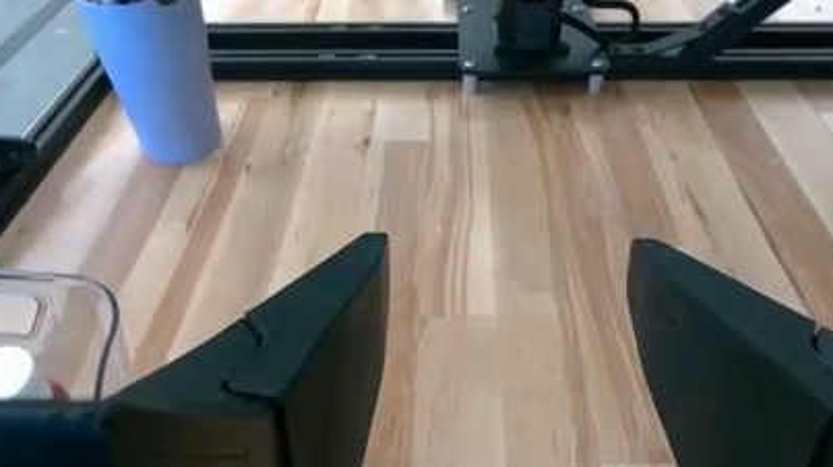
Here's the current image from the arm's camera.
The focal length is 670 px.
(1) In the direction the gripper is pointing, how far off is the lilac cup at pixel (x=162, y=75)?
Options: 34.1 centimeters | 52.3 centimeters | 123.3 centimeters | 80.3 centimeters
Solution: 34.1 centimeters
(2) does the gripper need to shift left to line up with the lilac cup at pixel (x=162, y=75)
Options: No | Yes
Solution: Yes
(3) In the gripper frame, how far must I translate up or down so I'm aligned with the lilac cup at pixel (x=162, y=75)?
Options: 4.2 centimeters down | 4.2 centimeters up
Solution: 4.2 centimeters down
